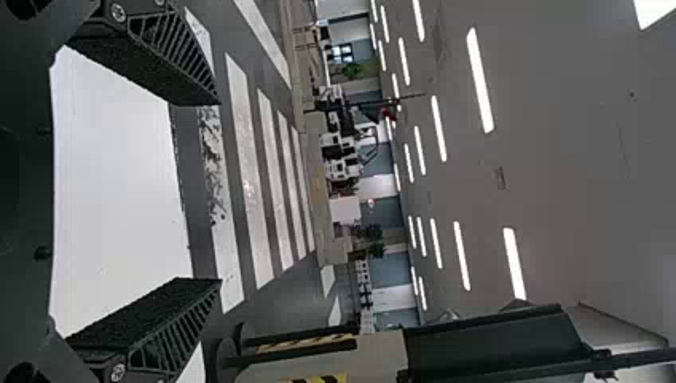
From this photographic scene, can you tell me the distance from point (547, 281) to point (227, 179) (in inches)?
122.34

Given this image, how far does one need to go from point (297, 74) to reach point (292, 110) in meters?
0.911

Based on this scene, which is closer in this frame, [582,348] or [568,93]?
[582,348]

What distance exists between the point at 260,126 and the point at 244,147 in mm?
758

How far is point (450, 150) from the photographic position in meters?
6.106

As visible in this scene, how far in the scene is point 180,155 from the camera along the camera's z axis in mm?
2169

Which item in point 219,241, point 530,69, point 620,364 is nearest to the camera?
point 620,364

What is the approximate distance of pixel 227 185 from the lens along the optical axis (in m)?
2.819

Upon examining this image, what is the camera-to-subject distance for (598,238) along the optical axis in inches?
96.78

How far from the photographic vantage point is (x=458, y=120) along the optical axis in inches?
210.78

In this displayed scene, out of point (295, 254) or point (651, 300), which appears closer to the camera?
point (651, 300)

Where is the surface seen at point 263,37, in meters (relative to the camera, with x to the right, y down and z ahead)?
(-1.157, -2.219, 5.019)

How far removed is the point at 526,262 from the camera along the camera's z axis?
369.4 centimetres

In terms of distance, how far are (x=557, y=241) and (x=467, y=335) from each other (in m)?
2.040

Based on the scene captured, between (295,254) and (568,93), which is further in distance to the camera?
(295,254)

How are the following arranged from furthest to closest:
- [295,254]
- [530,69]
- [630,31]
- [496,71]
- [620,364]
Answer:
[295,254], [496,71], [530,69], [630,31], [620,364]

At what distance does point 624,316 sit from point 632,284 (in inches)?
11.07

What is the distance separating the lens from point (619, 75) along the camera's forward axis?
2.049 meters

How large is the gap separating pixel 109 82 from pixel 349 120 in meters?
9.876

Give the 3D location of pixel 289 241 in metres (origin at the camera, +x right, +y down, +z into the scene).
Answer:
(-0.716, 0.686, 4.597)

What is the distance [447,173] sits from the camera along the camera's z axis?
6.512 meters

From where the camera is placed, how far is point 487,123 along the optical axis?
413.1 cm

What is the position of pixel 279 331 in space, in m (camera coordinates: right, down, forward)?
(-0.659, 1.462, 3.578)
